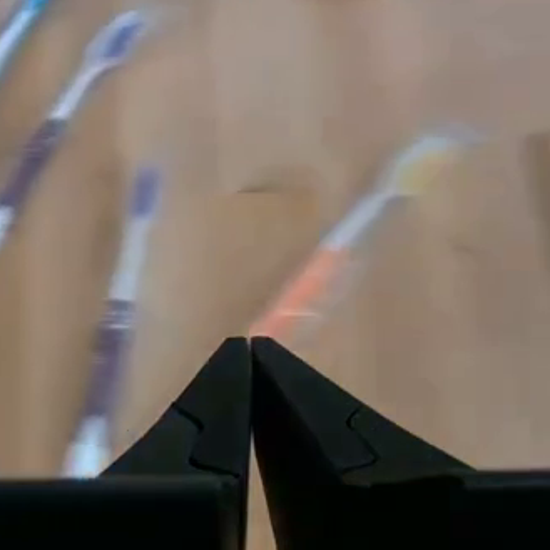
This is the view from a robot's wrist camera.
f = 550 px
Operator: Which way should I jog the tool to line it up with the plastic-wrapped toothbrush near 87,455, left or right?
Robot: Left.
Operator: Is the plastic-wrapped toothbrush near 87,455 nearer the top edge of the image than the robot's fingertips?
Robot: No.
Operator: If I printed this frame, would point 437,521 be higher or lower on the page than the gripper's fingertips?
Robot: Lower.
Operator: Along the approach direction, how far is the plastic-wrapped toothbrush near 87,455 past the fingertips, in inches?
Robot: 4 inches.
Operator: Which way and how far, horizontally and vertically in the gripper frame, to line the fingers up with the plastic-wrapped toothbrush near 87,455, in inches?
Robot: Left by 2 inches, then down by 4 inches.
